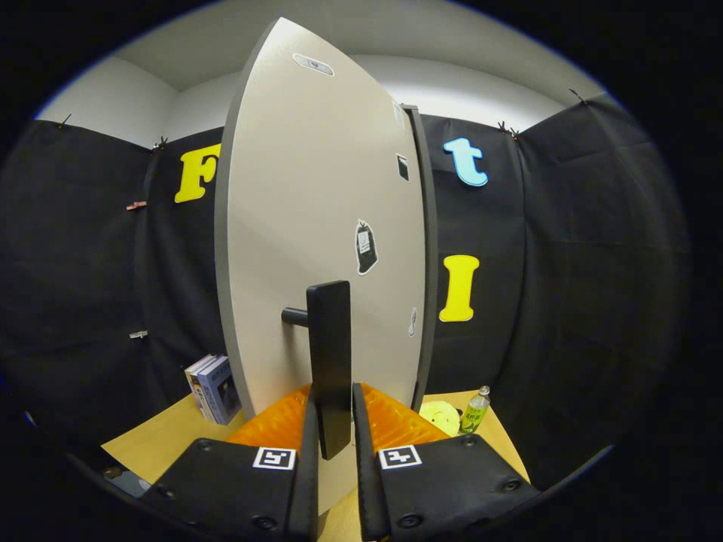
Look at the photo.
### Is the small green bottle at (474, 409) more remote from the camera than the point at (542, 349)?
No

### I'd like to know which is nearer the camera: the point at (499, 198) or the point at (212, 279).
point at (212, 279)

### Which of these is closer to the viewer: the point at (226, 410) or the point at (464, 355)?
point at (226, 410)

